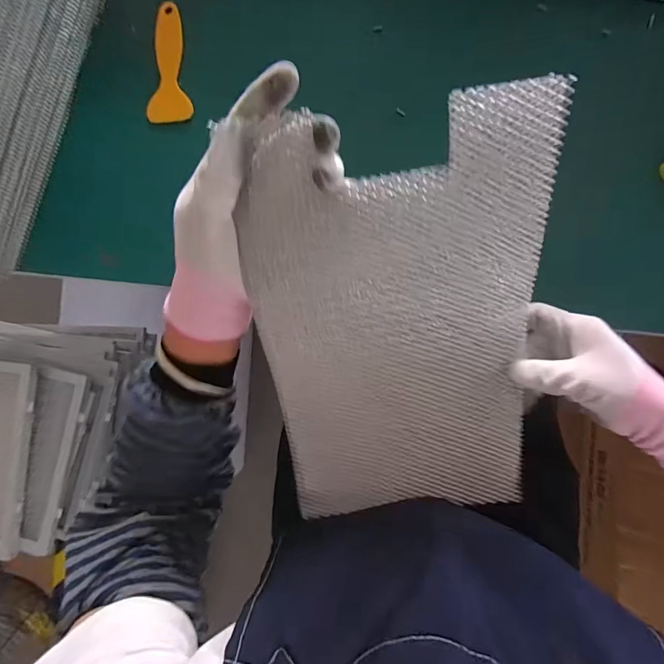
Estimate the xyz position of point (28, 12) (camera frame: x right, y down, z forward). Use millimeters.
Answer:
(-288, -305, 380)

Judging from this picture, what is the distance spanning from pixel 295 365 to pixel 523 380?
0.17 metres

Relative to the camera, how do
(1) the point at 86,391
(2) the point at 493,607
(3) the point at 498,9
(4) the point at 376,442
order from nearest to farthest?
(2) the point at 493,607 → (4) the point at 376,442 → (3) the point at 498,9 → (1) the point at 86,391

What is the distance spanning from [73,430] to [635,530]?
84.0 centimetres

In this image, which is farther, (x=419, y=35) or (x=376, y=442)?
(x=419, y=35)

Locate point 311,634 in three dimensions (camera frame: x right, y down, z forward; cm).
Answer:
(-1.0, 15.3, 20.3)

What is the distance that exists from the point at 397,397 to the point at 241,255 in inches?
6.69

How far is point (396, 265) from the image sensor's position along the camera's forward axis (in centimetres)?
25.9

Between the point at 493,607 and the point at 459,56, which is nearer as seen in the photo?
the point at 493,607

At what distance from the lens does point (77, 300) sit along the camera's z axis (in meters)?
0.99

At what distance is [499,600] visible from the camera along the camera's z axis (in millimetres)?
204

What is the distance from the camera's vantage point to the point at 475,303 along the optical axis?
28.1cm

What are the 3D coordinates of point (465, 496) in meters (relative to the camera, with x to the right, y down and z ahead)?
(0.122, 0.148, 0.353)

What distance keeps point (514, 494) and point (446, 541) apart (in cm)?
14.1

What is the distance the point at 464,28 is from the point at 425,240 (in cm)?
33.2

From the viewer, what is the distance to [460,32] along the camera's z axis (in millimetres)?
418

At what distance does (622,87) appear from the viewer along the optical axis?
387 millimetres

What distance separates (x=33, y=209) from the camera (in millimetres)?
434

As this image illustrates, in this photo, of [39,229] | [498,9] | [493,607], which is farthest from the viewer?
[39,229]

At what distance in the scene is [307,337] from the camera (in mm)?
297

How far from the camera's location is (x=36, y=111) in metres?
0.41

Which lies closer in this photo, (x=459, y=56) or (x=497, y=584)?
(x=497, y=584)

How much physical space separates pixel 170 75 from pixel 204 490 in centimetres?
41.6
